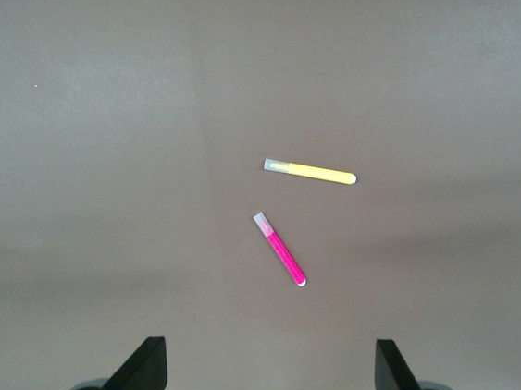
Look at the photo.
Question: How far does the hand have to reach forward to get level with the pink pen at x=260, y=219? Measure in cm. Return JSON.
Answer: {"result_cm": 37.7}

Question: Do I correct left or right to get aligned with the yellow pen at x=272, y=165? Return JSON.
Answer: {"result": "left"}

Question: Relative to where the hand is now, is the pink pen at x=260, y=219 left or right? Return JSON.
Answer: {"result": "left"}

Question: Gripper-frame vertical error to the pink pen at x=260, y=219? Measure in cm. Return JSON. Use signs: + is down.
Answer: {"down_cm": -1.5}

